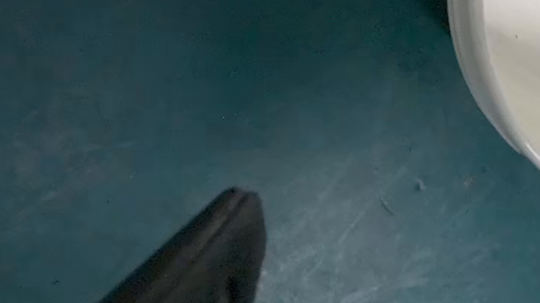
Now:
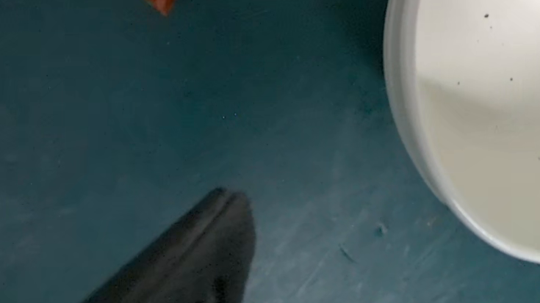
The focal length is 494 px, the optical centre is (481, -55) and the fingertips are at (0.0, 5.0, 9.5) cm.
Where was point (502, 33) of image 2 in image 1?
out of view
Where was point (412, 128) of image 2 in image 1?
[480, 70]
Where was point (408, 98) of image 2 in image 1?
[476, 42]
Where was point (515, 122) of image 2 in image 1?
out of view
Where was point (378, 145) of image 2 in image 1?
[418, 104]
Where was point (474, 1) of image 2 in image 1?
out of view
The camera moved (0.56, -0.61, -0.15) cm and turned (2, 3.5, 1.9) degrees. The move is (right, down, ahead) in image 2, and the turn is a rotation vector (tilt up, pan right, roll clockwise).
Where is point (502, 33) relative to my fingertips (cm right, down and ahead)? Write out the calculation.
Same point in image 1: out of view, so can't triangulate
Depth ≈ 19.5 cm
Right of the camera ≈ 0.8 cm
Down from the camera ≈ 3.2 cm
Offset = (right, down, depth) - fingertips = (0.8, 3.2, 19.5) - (0.0, 5.0, 9.5) = (0.8, -1.8, 10.0) cm
Is that point where the fingertips would close? no
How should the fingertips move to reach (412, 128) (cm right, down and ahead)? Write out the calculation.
Same point in image 1: (480, 70)
Lens distortion: small, but non-square pixels can throw off triangulation
Depth ≈ 12.7 cm
Right of the camera ≈ -1.8 cm
Down from the camera ≈ 4.4 cm
Offset = (right, down, depth) - fingertips = (-1.8, 4.4, 12.7) - (0.0, 5.0, 9.5) = (-1.8, -0.6, 3.2) cm
Is that point where the fingertips would close? no
